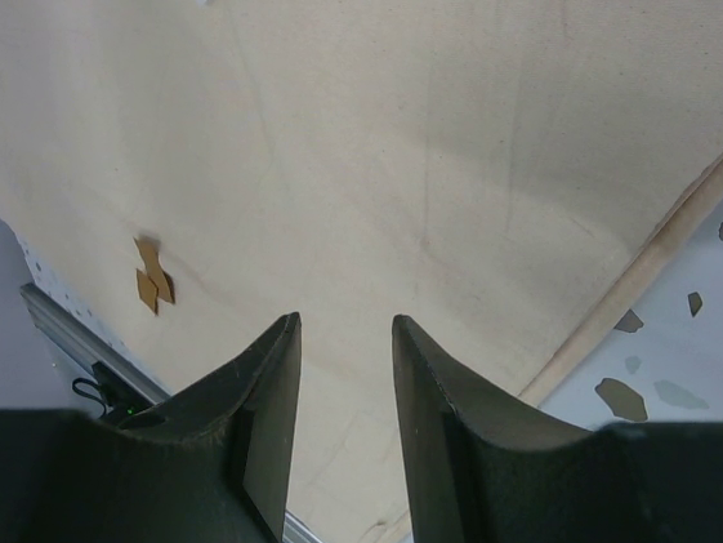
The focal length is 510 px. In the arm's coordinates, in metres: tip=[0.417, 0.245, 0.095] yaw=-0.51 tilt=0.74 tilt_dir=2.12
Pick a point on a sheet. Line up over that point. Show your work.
Sheet: pixel (450, 136)
Spot straight below the gripper: (468, 231)
Gap right in the image ≈ -0.011 m
Gap up in the image ≈ 0.036 m
Image right, in the arm's axes = (cos(yaw), sin(yaw)) = (cos(-0.51), sin(-0.51)) = (0.873, -0.488)
Image up, in the arm's axes = (-sin(yaw), cos(yaw)) = (0.488, 0.873)
Move = gap right · image right + gap up · image up = -0.011 · (0.873, -0.488) + 0.036 · (0.488, 0.873) = (0.008, 0.037) m
New position = tip + move = (0.417, 0.245) + (0.008, 0.037) = (0.425, 0.282) m
Length of the move = √(0.008² + 0.037²) = 0.038 m
Already lined up (within 0.02 m)? 0.038 ≥ 0.02, so no
